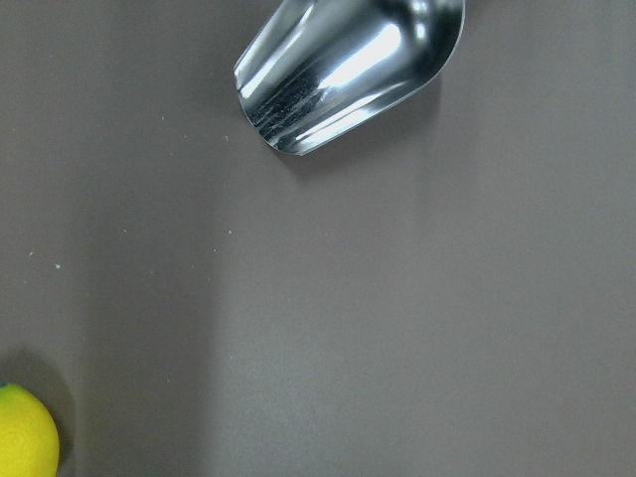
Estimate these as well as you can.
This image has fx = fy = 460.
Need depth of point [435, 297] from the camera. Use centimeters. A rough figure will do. 32 centimeters.
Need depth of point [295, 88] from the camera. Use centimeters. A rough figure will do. 29 centimeters.
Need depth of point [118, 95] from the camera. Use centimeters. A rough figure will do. 30 centimeters.
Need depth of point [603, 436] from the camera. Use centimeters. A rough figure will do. 33 centimeters.
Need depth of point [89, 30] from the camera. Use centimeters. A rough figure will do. 30 centimeters.
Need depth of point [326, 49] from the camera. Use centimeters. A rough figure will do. 28 centimeters.
